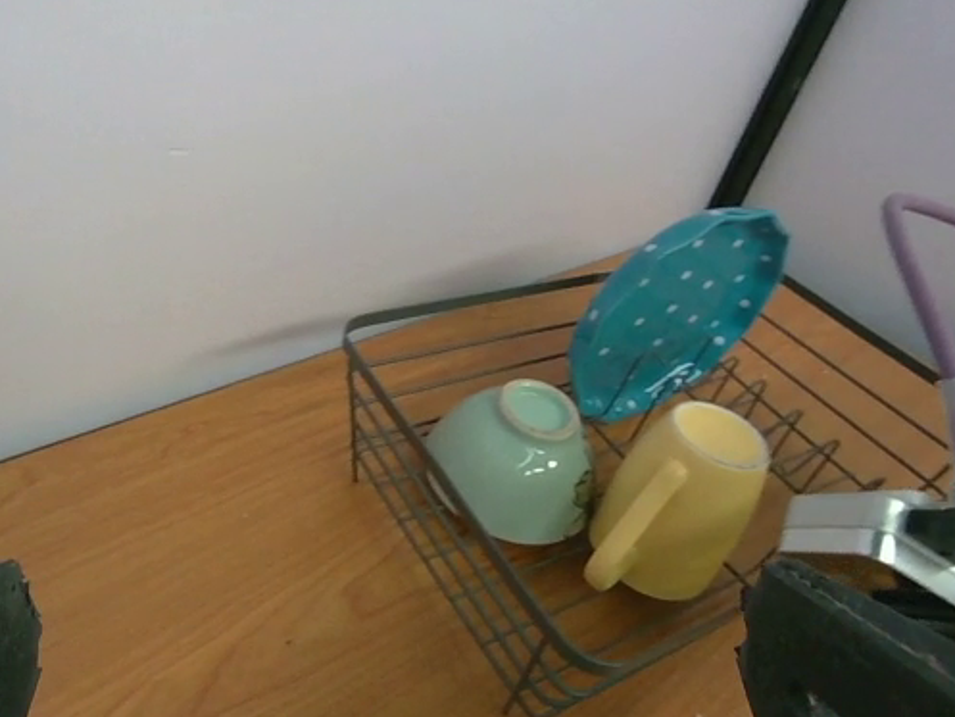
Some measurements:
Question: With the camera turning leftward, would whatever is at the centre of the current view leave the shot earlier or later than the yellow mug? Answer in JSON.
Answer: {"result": "later"}

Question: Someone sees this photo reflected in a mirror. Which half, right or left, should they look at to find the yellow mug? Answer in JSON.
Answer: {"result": "left"}

